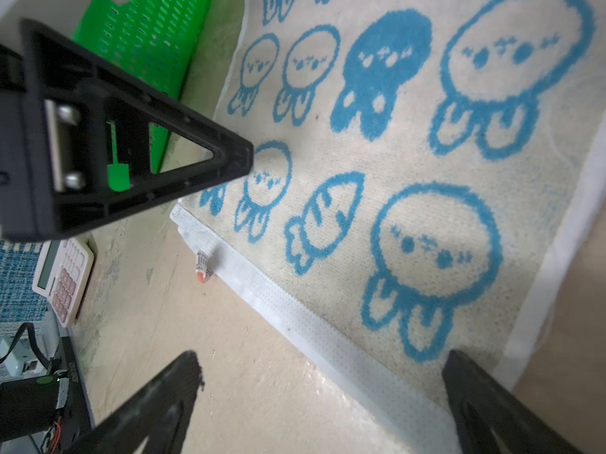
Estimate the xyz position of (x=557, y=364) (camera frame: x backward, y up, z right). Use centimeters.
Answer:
(-7.4, -4.0, 8.0)

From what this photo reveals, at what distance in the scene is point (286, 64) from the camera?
7.35 inches

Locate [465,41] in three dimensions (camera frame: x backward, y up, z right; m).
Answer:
(-0.105, 0.076, 0.072)

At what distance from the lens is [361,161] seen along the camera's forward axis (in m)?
0.13

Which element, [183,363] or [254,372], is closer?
[183,363]

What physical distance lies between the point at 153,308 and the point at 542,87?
0.32 metres

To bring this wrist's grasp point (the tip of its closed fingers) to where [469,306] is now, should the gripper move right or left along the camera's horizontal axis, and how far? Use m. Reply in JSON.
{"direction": "right", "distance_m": 0.056}

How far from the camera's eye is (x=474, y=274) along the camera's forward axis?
92mm

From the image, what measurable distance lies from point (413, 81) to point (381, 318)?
10.6cm

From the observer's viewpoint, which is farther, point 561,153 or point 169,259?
point 169,259

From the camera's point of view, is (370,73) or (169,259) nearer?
(370,73)

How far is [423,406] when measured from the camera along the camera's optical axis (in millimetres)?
97

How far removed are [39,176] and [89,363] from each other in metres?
0.37

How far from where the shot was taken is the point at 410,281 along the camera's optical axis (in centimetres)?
10.7

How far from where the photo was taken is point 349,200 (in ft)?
0.44

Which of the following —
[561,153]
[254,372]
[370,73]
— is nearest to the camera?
[561,153]

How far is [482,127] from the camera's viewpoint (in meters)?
0.10

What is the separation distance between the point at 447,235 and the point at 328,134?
86 millimetres

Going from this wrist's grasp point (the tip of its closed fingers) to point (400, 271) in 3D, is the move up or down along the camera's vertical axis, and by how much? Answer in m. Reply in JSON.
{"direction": "up", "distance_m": 0.031}

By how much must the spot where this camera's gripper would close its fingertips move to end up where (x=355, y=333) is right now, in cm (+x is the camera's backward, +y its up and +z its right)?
(-2.6, 0.2, 1.9)

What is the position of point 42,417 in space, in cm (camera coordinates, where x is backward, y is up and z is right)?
(-35.5, -22.7, -32.8)

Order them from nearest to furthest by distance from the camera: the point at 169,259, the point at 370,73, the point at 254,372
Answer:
the point at 370,73, the point at 254,372, the point at 169,259

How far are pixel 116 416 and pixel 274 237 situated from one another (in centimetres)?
10.9

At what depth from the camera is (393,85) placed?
12.6 centimetres

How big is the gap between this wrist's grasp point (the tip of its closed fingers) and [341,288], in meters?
0.04

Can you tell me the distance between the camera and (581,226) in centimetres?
7.4

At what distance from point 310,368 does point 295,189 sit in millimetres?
95
